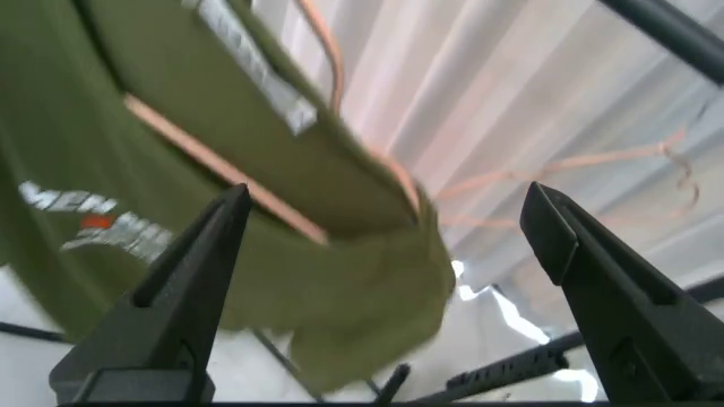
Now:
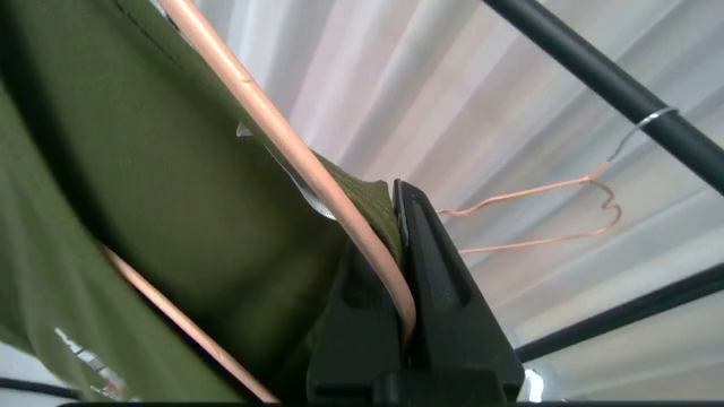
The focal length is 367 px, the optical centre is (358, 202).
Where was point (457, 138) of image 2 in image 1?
[513, 125]
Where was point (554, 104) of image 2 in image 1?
[621, 84]
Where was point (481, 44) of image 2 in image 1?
[539, 26]
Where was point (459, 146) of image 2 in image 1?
[515, 133]
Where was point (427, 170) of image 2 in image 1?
[480, 159]
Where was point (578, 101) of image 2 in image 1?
[649, 79]
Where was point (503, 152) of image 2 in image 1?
[564, 137]
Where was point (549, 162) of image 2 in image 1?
[614, 146]
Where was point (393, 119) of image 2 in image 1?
[445, 108]
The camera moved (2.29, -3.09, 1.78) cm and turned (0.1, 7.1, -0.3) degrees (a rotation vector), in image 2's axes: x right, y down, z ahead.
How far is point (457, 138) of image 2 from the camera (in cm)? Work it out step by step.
Match in image 1: (513, 125)
Lens distortion: small
Without the rotation = (513, 125) rotated by (-0.1, -7.1, 0.3) degrees = (462, 130)
Shift in y = 130 - 138 = -8 px, too small to triangulate
Estimated depth ≈ 114.6 cm
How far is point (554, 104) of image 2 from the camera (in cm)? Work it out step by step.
Match in image 1: (621, 84)
Lens distortion: small
Without the rotation = (621, 84) rotated by (-0.1, -7.1, 0.3) degrees = (558, 95)
Shift in y = 95 - 104 = -9 px, too small to triangulate
Estimated depth ≈ 93.1 cm
